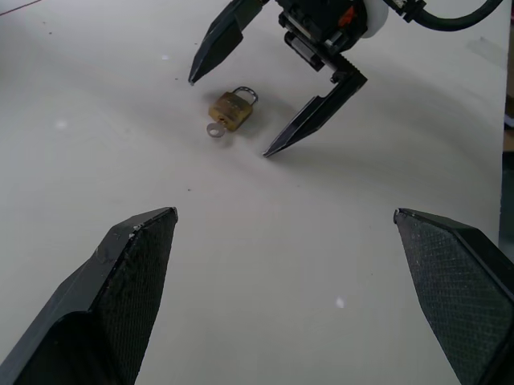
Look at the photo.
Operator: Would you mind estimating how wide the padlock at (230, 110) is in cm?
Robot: Approx. 2.4 centimetres.
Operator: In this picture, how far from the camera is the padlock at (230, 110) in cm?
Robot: Approx. 22.1 centimetres.
